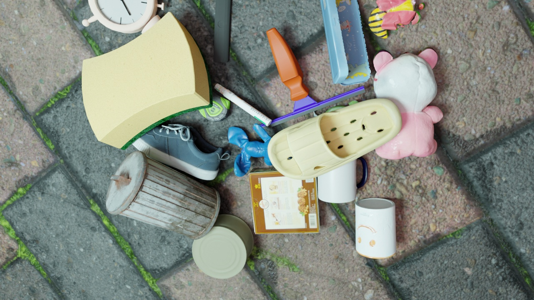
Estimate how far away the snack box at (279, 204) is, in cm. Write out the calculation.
Opposite edges: (251, 200), (318, 200)
Physical span across the view: about 14.7 cm
Span in pixels = 318 - 251 = 67 px
Focal length: about 380 px
Depth = focal length * physical span / span in pixels = 380 * 14.7 / 67 = 83.4 cm
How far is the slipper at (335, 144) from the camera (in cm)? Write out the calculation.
Opposite edges: (271, 163), (400, 113)
Physical span across the view: about 25.6 cm
Span in pixels = sqrt((400 - 271)^2 + (163 - 113)^2) = 138 px
Depth = focal length * physical span / span in pixels = 380 * 25.6 / 138 = 70.5 cm
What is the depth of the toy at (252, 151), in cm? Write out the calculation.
Opposite edges: (238, 127), (238, 176)
Physical span across the view: about 10.5 cm
Span in pixels = 176 - 127 = 49 px
Depth = focal length * physical span / span in pixels = 380 * 10.5 / 49 = 81.4 cm
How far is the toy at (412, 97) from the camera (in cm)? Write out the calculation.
Opposite edges: (407, 52), (410, 155)
Physical span across the view: about 19.9 cm
Span in pixels = sqrt((410 - 407)^2 + (155 - 52)^2) = 103 px
Depth = focal length * physical span / span in pixels = 380 * 19.9 / 103 = 73.4 cm
